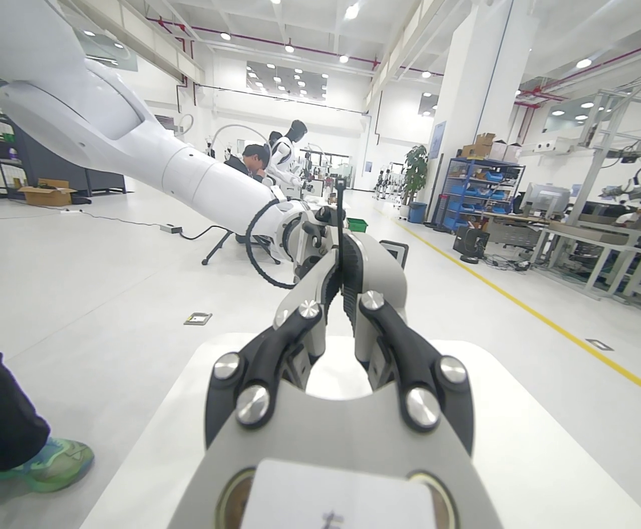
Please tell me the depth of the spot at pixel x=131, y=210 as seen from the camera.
335.0 centimeters
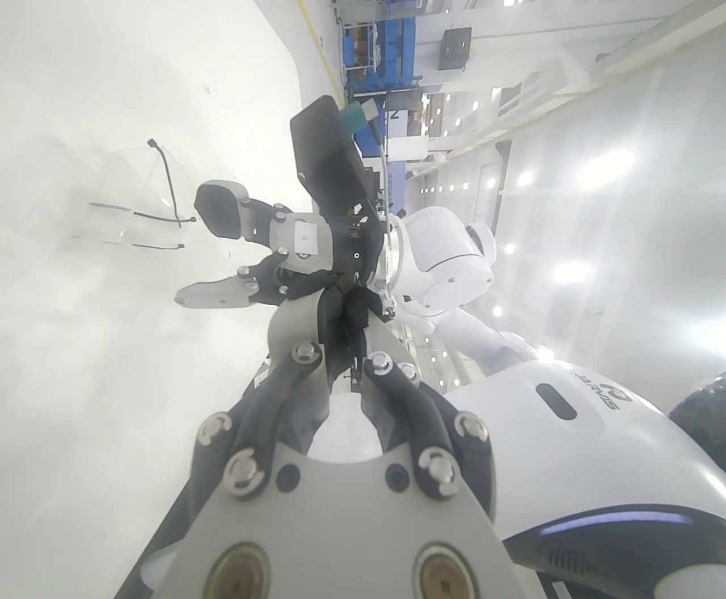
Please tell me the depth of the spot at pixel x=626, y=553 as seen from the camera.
28.8 centimeters
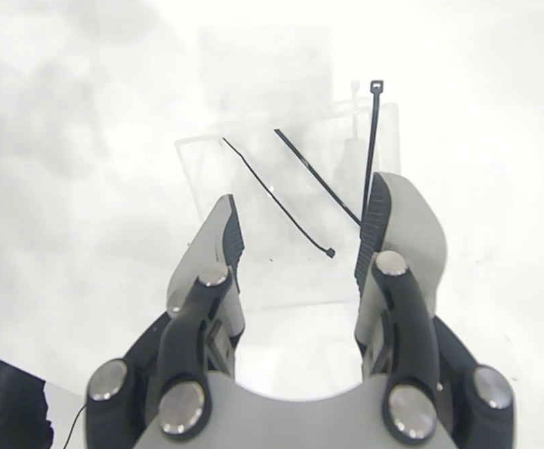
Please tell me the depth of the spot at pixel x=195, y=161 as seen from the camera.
17.1 centimeters
